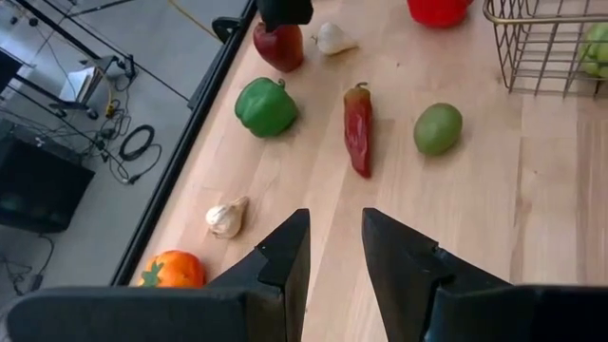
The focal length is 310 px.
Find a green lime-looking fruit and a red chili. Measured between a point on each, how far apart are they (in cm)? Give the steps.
Green lime-looking fruit: at (437, 128), depth ≈ 33.6 cm
Red chili: at (358, 128), depth ≈ 38.6 cm
Gap across the image ≈ 7.8 cm
Depth gap = 38.6 − 33.6 = 5.0 cm
Distance = √(gap across the image² + depth gap²) = √(7.8² + 5.0²) = 9.3 cm
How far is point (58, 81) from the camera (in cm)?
272.1
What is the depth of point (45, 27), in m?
2.422
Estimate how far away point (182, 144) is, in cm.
54.4
